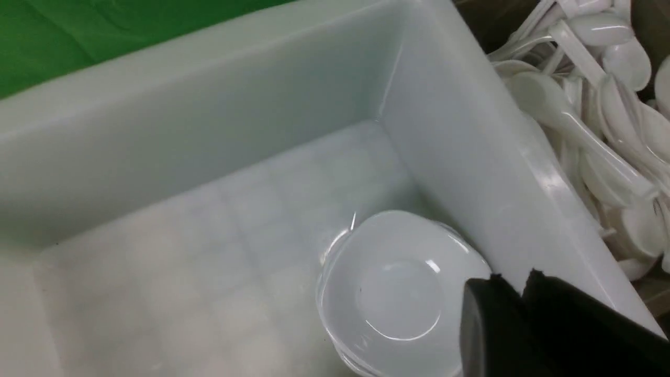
> closer to camera: the spot at (84, 178) or the spot at (144, 201)? Tell me briefly.
That would be the spot at (84, 178).
> What's the range from the camera to the spot at (18, 335)? Give it in cm. Tell me briefly.
It's roughly 34.3 centimetres from the lens.
> Please determine how far apart the dish @ (392, 292) and the spot at (633, 207) are. Give it in cm. Tell me briefly.
About 19.9 centimetres, straight-line.
> Judging from the image, how far is the spot at (144, 201) from the spot at (430, 245)? Give it in cm. Tell me briefly.
That's roughly 24.6 centimetres.
> I'd like the distance from the camera to the dish @ (392, 292). Give it in cm. Tell me briefly.
It's 38.8 centimetres away.
> What is the distance between the camera and the spot at (430, 245)? Give it in cm. Tell me briefly.
Somewhere near 38.8 centimetres.
> Give me the depth of the spot at (633, 207). Give it in cm. Tell me briefly.
37.1 centimetres or so.
